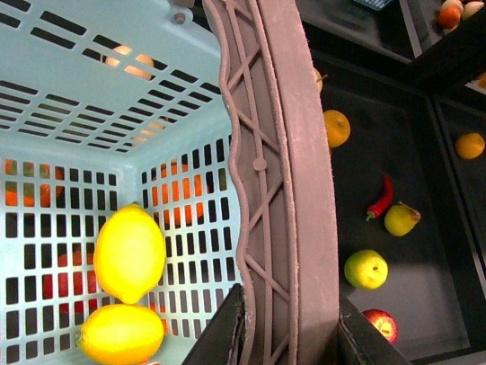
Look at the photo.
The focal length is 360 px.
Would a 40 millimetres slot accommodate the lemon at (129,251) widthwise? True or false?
false
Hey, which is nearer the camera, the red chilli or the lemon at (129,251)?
lemon
